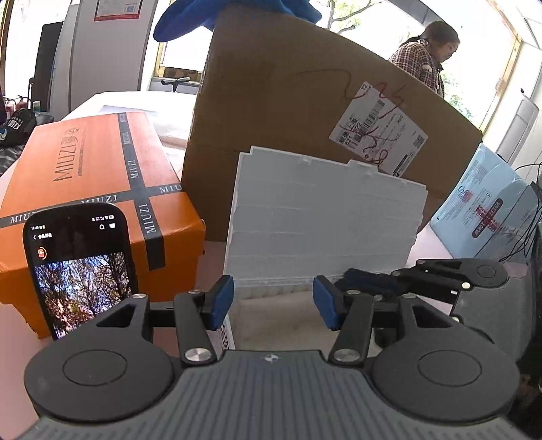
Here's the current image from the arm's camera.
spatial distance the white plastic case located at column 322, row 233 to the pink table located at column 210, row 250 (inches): 7.1
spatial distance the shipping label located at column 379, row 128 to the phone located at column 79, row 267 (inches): 12.6
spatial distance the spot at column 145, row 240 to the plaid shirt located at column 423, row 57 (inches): 51.1
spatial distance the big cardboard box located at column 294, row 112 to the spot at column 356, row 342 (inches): 8.7
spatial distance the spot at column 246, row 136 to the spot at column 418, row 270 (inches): 7.8
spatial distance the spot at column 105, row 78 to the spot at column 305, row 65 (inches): 59.5
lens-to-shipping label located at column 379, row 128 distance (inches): 10.3
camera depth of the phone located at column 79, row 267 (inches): 5.4
